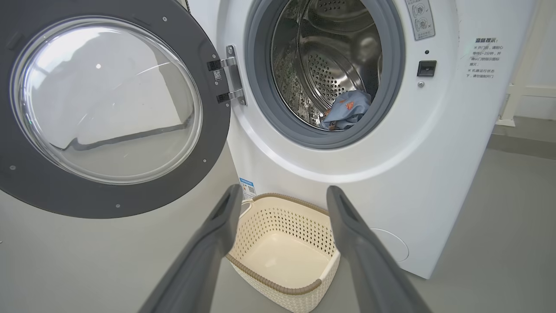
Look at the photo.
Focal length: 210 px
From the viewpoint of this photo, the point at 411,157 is 33.5cm away.
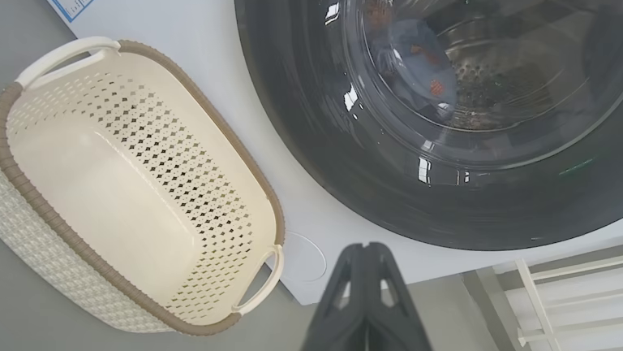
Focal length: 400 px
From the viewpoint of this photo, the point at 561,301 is 140.8cm away.
